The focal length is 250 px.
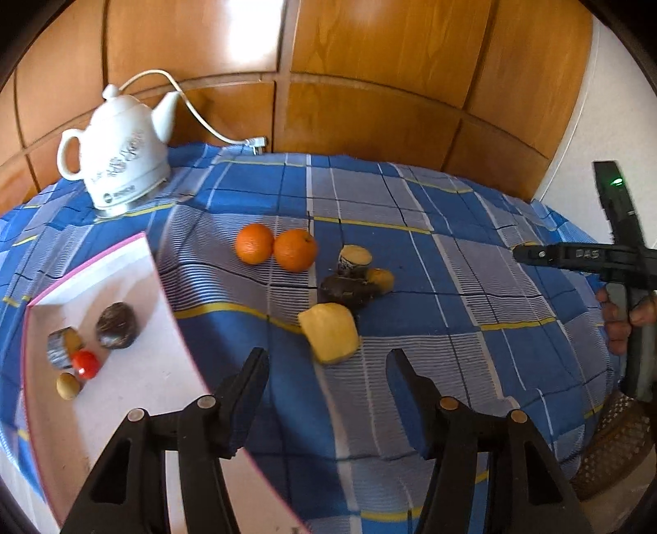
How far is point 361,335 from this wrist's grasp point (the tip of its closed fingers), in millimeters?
87

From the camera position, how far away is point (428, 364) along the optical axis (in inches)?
7.90

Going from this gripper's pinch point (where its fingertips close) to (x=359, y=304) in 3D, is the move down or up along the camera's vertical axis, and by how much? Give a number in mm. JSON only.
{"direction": "up", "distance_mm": 21}

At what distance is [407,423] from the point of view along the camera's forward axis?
7.7cm

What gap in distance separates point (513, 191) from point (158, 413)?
869 mm

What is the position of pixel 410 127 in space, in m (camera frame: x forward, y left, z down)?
(0.430, -0.174, -0.331)

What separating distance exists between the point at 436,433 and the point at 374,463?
0.096 m

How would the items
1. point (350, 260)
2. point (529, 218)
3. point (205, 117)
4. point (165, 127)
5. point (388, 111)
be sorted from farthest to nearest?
point (529, 218) → point (388, 111) → point (205, 117) → point (165, 127) → point (350, 260)

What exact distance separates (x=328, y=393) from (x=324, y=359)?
26 mm

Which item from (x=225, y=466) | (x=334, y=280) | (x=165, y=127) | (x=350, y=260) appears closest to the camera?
(x=225, y=466)

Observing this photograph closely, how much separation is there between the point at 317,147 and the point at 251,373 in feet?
1.585

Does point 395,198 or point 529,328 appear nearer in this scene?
point 529,328

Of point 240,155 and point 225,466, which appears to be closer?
point 225,466

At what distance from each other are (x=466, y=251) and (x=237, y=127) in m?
0.460

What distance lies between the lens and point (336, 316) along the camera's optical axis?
7.35 inches

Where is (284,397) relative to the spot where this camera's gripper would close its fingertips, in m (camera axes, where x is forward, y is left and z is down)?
(0.014, 0.026, 0.034)

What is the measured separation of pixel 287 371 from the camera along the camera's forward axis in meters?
0.156

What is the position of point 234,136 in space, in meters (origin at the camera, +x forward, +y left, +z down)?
(0.413, 0.182, -0.297)

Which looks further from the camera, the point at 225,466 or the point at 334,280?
the point at 334,280

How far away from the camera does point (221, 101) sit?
0.349 meters

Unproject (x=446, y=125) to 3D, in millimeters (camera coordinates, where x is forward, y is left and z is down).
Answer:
(420, -261, -350)

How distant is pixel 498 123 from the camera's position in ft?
1.301

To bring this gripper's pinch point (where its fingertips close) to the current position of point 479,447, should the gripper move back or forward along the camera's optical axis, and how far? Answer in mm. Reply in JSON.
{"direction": "back", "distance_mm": 72}

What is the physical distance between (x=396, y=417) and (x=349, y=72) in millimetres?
514

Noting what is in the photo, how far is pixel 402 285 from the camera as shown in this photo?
259mm

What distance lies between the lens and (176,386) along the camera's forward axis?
152 millimetres

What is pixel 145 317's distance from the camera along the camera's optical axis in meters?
0.181
